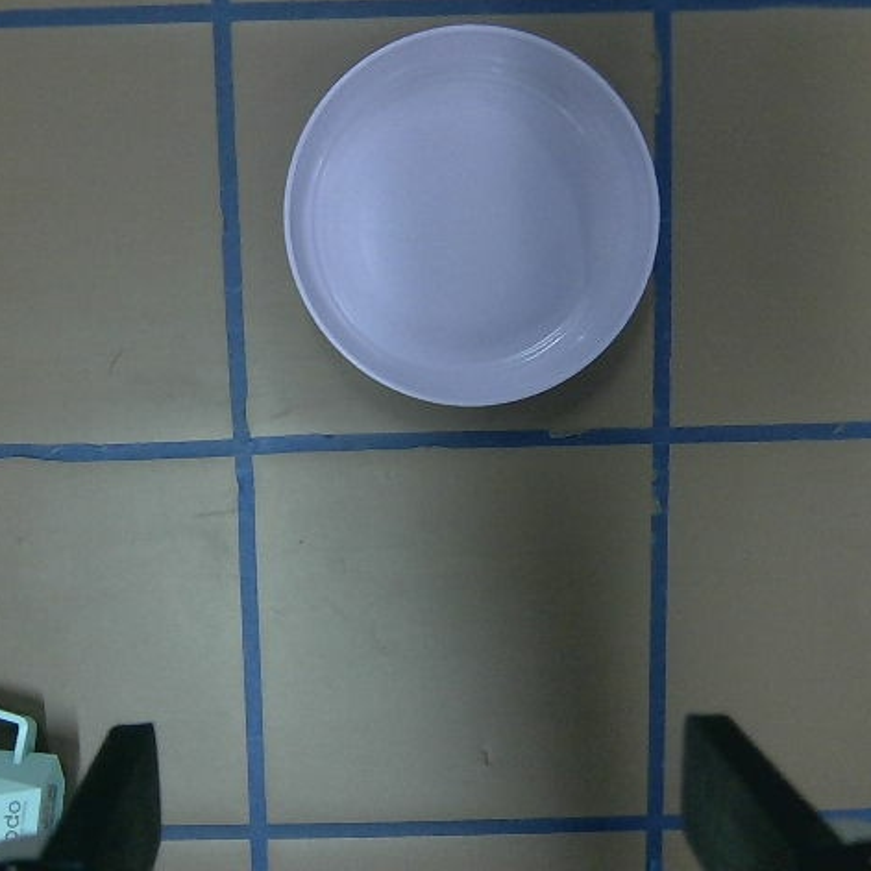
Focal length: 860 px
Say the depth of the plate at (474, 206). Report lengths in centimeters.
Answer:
47.9
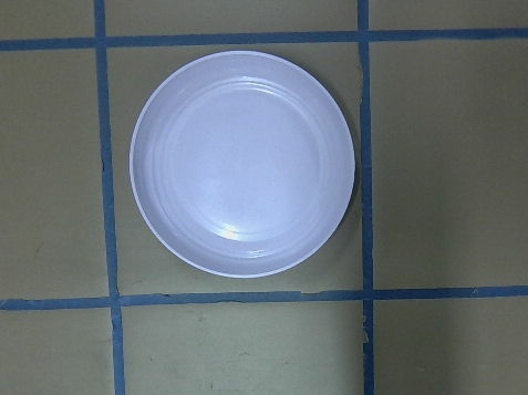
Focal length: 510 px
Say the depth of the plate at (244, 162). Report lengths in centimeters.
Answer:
48.0
